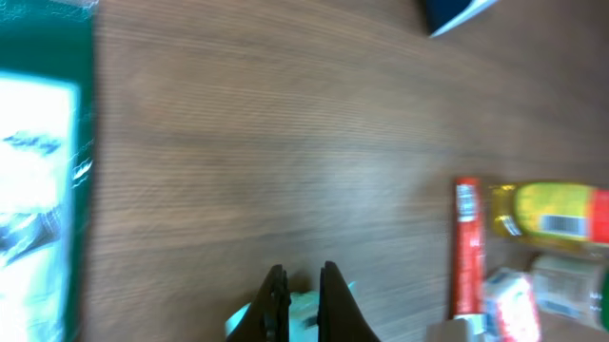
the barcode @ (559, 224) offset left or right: right: 0.22 metres
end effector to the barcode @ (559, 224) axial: 0.15 metres
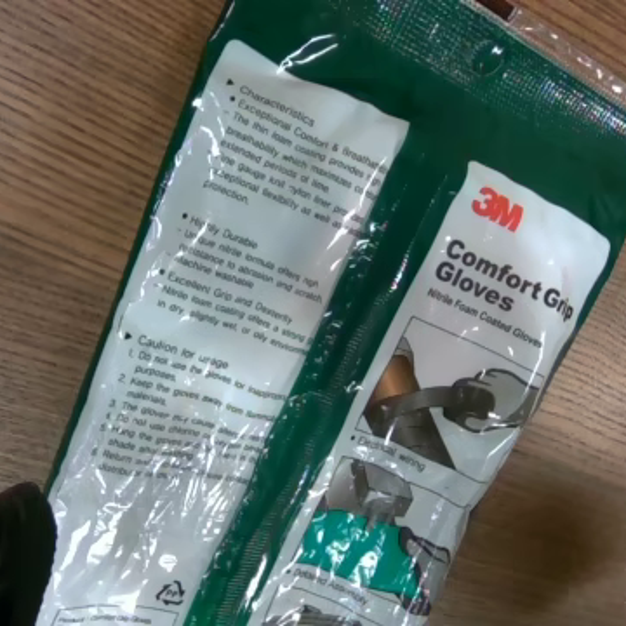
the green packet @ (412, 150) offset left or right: right: 0.02 metres
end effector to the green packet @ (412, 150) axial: 0.09 metres
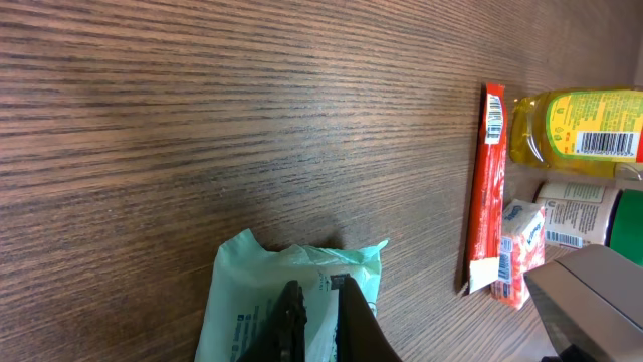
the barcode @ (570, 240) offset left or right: right: 0.23 metres
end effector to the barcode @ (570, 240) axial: 0.18 metres
